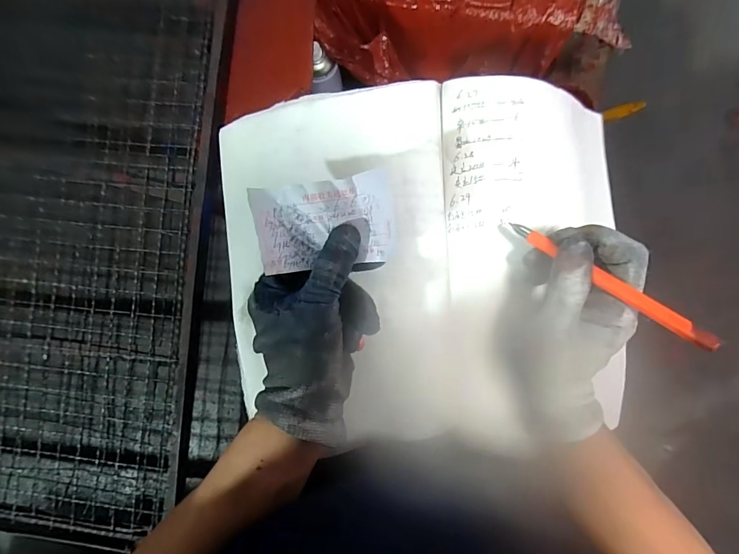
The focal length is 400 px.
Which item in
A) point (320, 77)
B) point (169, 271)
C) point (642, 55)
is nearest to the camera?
point (320, 77)

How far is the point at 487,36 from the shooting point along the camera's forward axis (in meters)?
0.555

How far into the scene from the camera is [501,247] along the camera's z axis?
32.7cm

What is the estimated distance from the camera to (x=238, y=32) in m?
0.643

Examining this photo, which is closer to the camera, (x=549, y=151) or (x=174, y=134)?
(x=549, y=151)

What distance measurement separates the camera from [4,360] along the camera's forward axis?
0.727 metres

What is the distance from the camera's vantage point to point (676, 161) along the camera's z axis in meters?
0.757

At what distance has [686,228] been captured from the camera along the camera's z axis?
760 mm

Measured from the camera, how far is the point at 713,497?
699mm

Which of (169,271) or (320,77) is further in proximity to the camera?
(169,271)

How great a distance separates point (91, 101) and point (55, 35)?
6.34 inches

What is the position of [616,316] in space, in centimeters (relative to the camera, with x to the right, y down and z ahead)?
(15.4, 2.4, 25.1)

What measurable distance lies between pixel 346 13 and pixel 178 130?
32.8 cm

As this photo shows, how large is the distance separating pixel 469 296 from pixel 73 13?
888 millimetres

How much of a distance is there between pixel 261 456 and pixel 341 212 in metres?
0.172

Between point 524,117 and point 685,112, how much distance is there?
0.660 m

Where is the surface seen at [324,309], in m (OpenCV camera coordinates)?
(-0.030, 0.021, 0.263)

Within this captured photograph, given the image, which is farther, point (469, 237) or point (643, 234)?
point (643, 234)

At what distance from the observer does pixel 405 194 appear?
12.70 inches

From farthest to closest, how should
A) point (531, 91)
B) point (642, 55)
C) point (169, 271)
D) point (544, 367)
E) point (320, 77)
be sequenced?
point (642, 55) > point (169, 271) > point (320, 77) > point (531, 91) > point (544, 367)

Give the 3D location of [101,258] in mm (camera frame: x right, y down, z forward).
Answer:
(-471, -33, 706)

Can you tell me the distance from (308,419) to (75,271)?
0.655m

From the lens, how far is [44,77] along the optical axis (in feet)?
2.391
